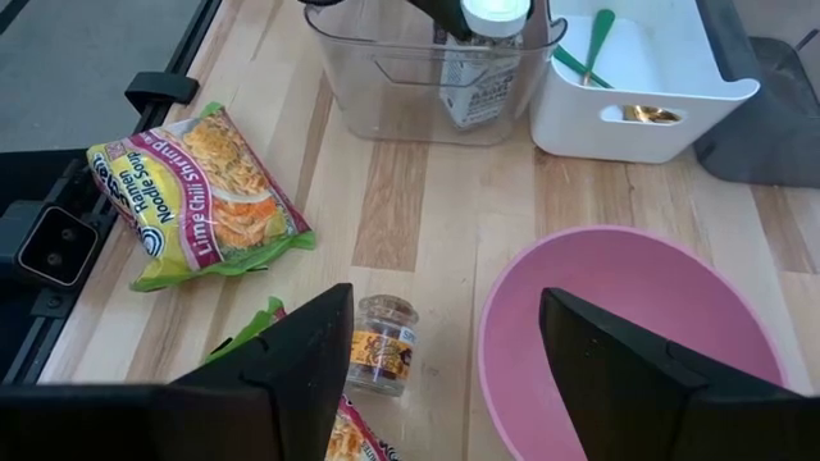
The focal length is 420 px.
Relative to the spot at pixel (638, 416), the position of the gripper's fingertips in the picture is higher.
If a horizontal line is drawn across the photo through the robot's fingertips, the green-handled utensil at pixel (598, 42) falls above it.
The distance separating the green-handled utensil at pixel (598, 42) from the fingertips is 0.393 meters.
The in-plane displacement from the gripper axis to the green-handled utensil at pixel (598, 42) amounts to 0.171 meters right and 0.087 meters up.
